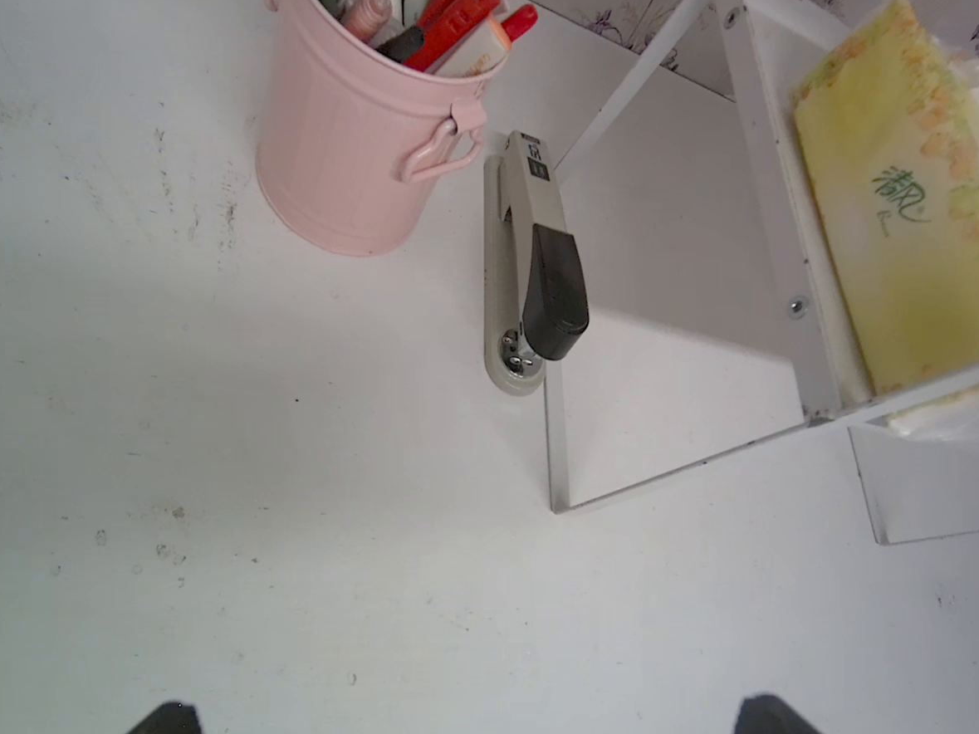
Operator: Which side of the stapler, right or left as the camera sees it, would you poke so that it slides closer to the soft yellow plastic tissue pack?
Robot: left
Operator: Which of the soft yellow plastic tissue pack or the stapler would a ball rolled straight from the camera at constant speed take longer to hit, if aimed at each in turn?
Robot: the stapler
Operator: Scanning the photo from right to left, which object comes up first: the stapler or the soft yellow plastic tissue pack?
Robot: the soft yellow plastic tissue pack
